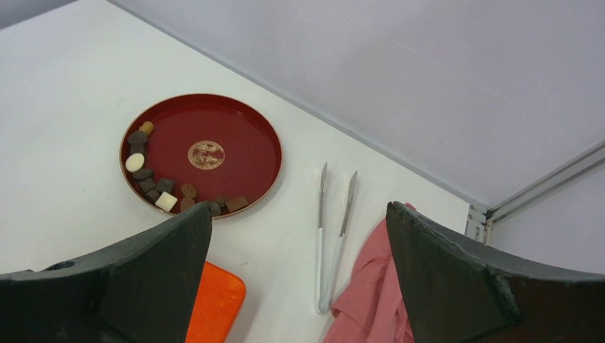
[request] How far away from the viewer does the closed orange box at pixel (214, 307) sit? Answer in cm.
[reply] 41.4
[request] For my depth test, please say which of the crumpled pink cloth at pixel (371, 300) and the plate at pixel (235, 136) is the farther object.
[reply] plate
[request] Give me the range from the camera to the point at (191, 295). Answer in cm.
[reply] 12.2
[request] How far does the camera sit from the point at (257, 78)? Answer in cm.
[reply] 77.4
[request] Checking: how far is the point at (457, 174) from my camera right now? Answer in cm.
[reply] 71.4
[request] Quick one: depth of the point at (444, 101)? Answer in cm.
[reply] 61.2
[request] Is the point at (288, 218) less than 40 cm from the camera? Yes or no?
[reply] No.
